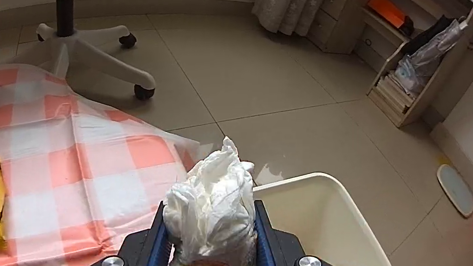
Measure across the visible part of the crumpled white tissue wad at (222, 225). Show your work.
Physical size ≈ 3.2 cm
Opposite edges: (165, 224), (254, 227)
Size in the image = √((254 - 165)² + (227 - 224)²) = 89 px
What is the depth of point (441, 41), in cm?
83.1
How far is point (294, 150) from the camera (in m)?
0.869
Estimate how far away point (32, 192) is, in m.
0.294
